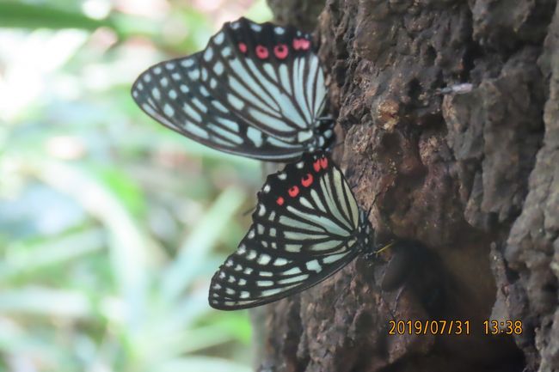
How far from the camera would you say the black and white butterfly at column 243, row 94 is? (in m) Digits only.
0.231
I'm wondering how far the surface at column 248, row 254 is from the black and white butterfly at column 243, row 94. (in m) Digits only.
0.055
What's the camera depth reading for the surface at column 248, row 254? (in m) Digits only.
0.189
camera distance: the surface at column 228, row 132 less than the surface at column 383, row 86?
No
what is distance of the surface at column 355, row 241 to the camera
(in m) Digits only.
0.188
